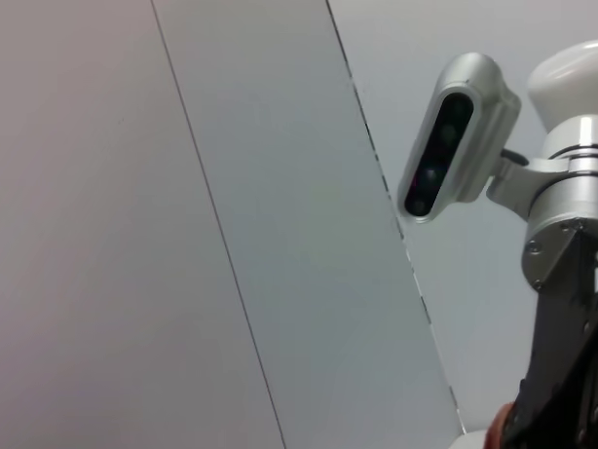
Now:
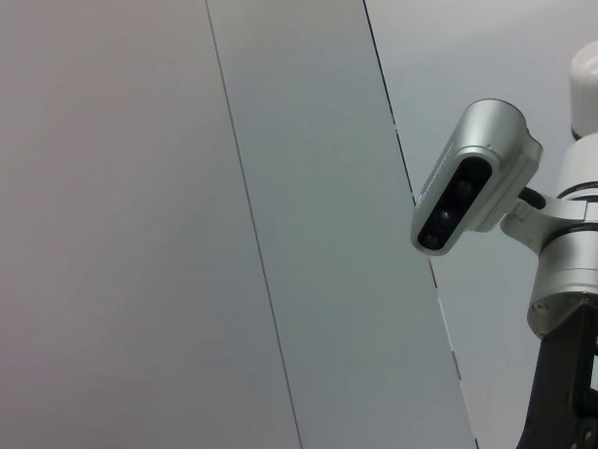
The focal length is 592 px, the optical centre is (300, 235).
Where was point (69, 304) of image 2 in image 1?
[10, 271]
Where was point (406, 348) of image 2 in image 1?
[373, 295]
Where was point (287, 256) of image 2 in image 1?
[244, 210]
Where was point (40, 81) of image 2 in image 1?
out of view
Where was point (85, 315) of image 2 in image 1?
[28, 281]
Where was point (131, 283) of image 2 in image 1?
[77, 246]
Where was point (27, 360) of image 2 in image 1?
out of view
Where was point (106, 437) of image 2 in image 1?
[62, 403]
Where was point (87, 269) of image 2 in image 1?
[26, 234]
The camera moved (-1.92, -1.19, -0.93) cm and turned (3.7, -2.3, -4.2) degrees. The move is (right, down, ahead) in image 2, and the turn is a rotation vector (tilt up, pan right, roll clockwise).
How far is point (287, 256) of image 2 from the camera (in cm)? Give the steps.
In image 1: (244, 210)
Lens distortion: small
Corrected for the turn = (244, 210) rotated by (-3.7, 2.3, 4.2) degrees = (268, 245)
Parallax in x = 268 - 287 = -19 px
Pixels from centre = 268 - 300 = -32 px
Depth = (focal length × move right - pixels from centre × move ahead) / parallax = (592 × (-1.92) - (-32) × (-0.93)) / (-19) = (-1136.64 - 29.76) / (-19) = -1166.4 / (-19) = 61.4 cm
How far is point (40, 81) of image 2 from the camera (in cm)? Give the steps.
In image 1: out of view, so can't triangulate
Depth by eye ≈ 43.6 cm
